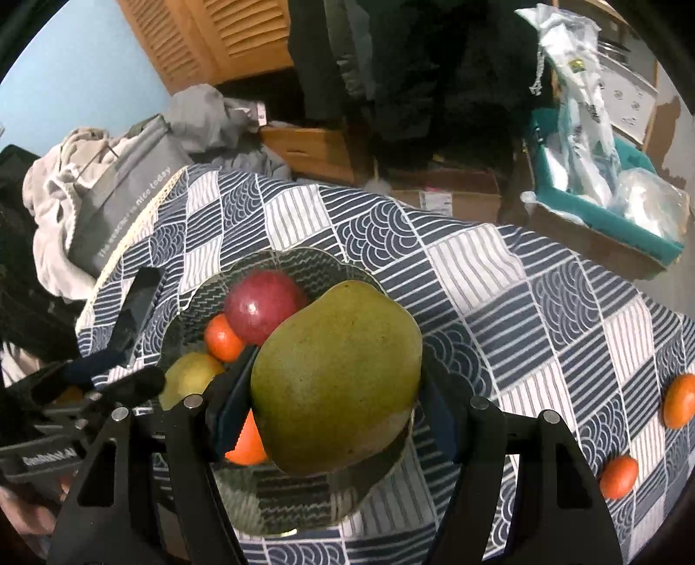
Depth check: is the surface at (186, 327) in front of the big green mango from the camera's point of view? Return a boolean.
false
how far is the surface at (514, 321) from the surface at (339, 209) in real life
20.8 cm
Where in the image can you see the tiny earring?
no tiny earring visible
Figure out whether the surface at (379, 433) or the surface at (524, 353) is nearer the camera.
the surface at (379, 433)
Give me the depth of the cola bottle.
not in this picture
